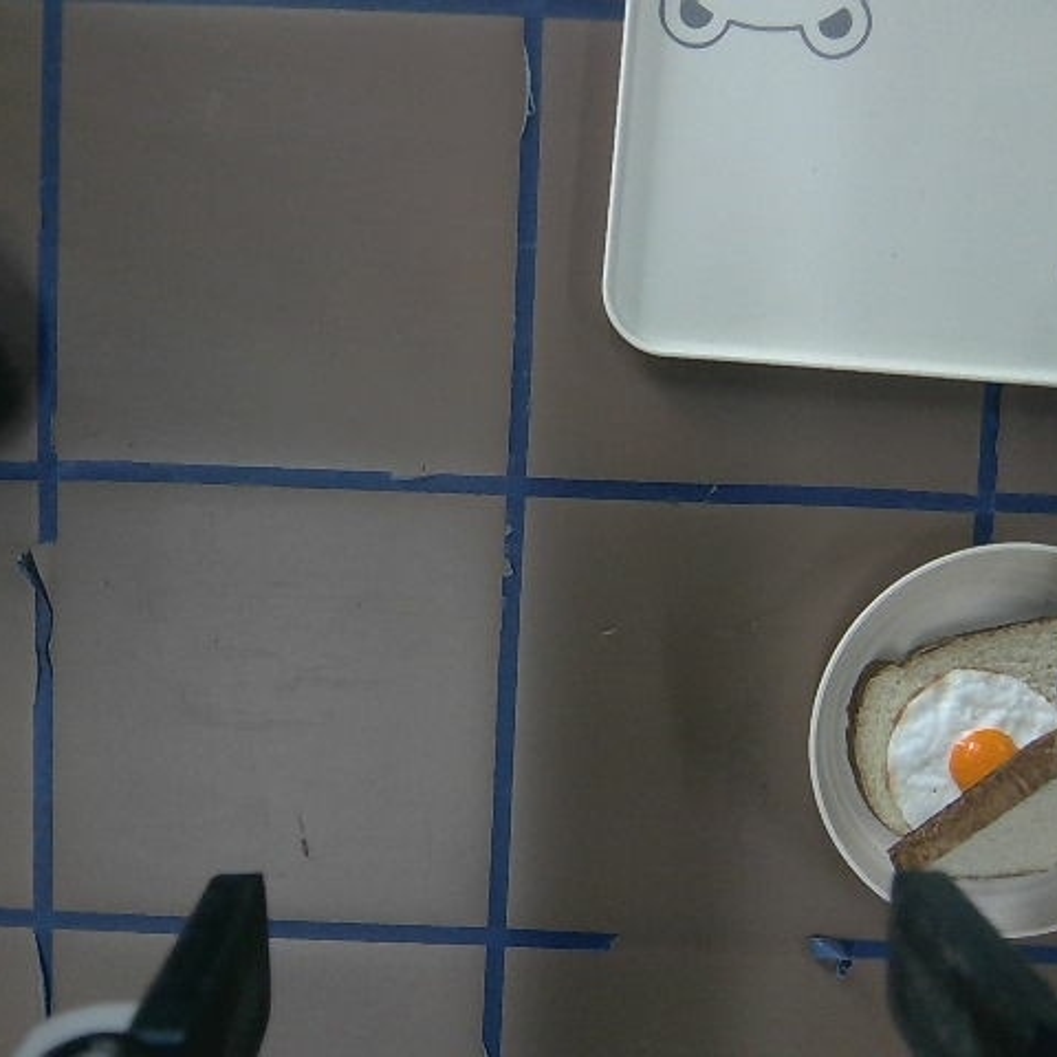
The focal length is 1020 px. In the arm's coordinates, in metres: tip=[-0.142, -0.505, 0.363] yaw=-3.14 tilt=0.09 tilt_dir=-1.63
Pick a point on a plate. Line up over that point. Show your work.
Plate: pixel (992, 584)
Going straight down, the gripper lands at: (517, 627)
Offset right in the picture ≈ 0.237 m
Offset up in the picture ≈ 0.020 m
Picture right, in the arm's axes = (cos(yaw), sin(yaw)) = (cos(-3.14), sin(-3.14)) = (-1.000, -0.002)
Picture up, in the arm's axes = (-sin(yaw), cos(yaw)) = (0.002, -1.000)
Move = offset right · picture right + offset up · picture up = 0.237 · (-1.000, -0.002) + 0.020 · (0.002, -1.000) = (-0.237, -0.020) m
Target = tip + move = (-0.142, -0.505) + (-0.237, -0.020) = (-0.379, -0.525) m
Length of the move = √((-0.237)² + (-0.020)²) = 0.238 m
Already lined up (within 0.02 m)? 0.238 ≥ 0.02, so no
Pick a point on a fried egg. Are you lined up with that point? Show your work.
Fried egg: pixel (965, 725)
Going straight down, the gripper lands at: (517, 627)
Offset right in the picture ≈ 0.219 m
Offset up in the picture ≈ -0.049 m
Picture right, in the arm's axes = (cos(yaw), sin(yaw)) = (cos(-3.14), sin(-3.14)) = (-1.000, -0.002)
Picture up, in the arm's axes = (-sin(yaw), cos(yaw)) = (0.002, -1.000)
Move = offset right · picture right + offset up · picture up = 0.219 · (-1.000, -0.002) + (-0.049) · (0.002, -1.000) = (-0.219, 0.049) m
Target = tip + move = (-0.142, -0.505) + (-0.219, 0.049) = (-0.361, -0.456) m
Length of the move = √((-0.219)² + 0.049²) = 0.224 m
Lined up (within 0.02 m)? 0.224 ≥ 0.02, so no
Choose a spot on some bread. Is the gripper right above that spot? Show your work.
Bread: pixel (1040, 804)
Going straight down, the gripper lands at: (517, 627)
Offset right in the picture ≈ 0.238 m
Offset up in the picture ≈ -0.078 m
Picture right, in the arm's axes = (cos(yaw), sin(yaw)) = (cos(-3.14), sin(-3.14)) = (-1.000, -0.002)
Picture up, in the arm's axes = (-sin(yaw), cos(yaw)) = (0.002, -1.000)
Move = offset right · picture right + offset up · picture up = 0.238 · (-1.000, -0.002) + (-0.078) · (0.002, -1.000) = (-0.238, 0.078) m
Target = tip + move = (-0.142, -0.505) + (-0.238, 0.078) = (-0.380, -0.427) m
Length of the move = √((-0.238)² + 0.078²) = 0.250 m
Lined up (within 0.02 m)? 0.250 ≥ 0.02, so no
